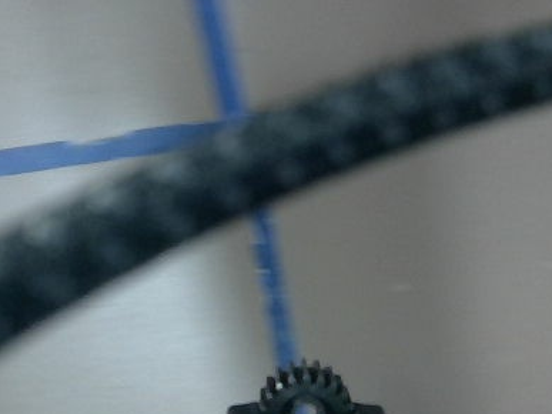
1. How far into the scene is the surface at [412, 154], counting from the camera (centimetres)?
The surface at [412, 154] sits about 24.7 cm away.
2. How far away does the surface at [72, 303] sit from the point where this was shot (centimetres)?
Around 12.8 cm.
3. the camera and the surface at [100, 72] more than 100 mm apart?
yes
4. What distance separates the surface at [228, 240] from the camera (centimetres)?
Roughly 25.8 cm from the viewpoint.
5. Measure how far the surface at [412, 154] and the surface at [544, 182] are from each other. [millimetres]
51 mm
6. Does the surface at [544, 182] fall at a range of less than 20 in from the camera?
yes
